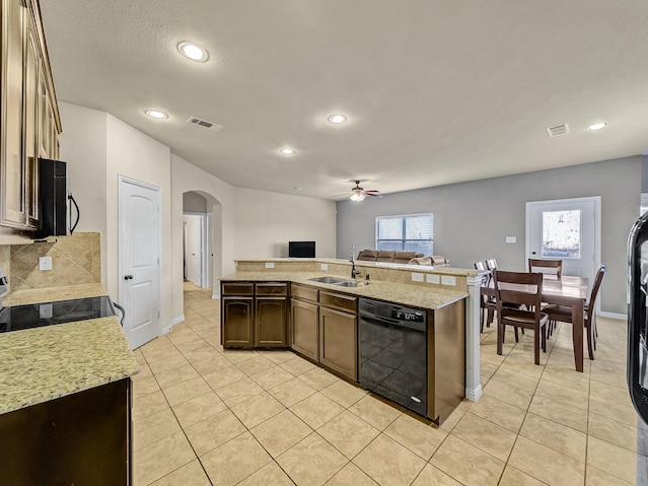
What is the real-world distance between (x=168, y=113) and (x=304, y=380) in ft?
10.1

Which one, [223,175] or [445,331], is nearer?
[445,331]

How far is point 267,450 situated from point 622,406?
2793mm

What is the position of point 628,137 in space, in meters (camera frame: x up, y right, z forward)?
(1.38, 3.97, 3.53)

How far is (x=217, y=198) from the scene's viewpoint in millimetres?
5836

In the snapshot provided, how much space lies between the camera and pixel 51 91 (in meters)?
1.81

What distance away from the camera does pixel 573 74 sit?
2.15 meters

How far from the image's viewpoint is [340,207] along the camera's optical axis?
30.8 feet

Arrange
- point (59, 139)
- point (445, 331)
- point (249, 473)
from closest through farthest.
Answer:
point (249, 473) < point (445, 331) < point (59, 139)

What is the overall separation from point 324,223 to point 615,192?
6.69m

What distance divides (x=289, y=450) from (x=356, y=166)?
4.30 meters

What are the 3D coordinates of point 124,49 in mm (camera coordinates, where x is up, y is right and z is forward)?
(1357, -1400, 1888)

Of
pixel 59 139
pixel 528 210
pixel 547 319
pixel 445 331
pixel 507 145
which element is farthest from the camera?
pixel 528 210

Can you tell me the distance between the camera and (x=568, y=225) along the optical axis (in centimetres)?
493

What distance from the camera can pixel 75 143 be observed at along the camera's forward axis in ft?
8.92

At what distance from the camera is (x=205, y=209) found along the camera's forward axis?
697 cm

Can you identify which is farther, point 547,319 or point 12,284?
point 547,319

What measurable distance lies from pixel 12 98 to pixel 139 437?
2.07 meters

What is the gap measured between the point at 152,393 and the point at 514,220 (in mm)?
6578

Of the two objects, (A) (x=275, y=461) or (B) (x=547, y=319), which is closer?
(A) (x=275, y=461)

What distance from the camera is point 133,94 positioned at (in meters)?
2.48

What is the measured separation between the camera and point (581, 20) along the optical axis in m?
1.63

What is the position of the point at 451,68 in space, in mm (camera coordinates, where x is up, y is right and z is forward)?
(1343, 984, 2080)
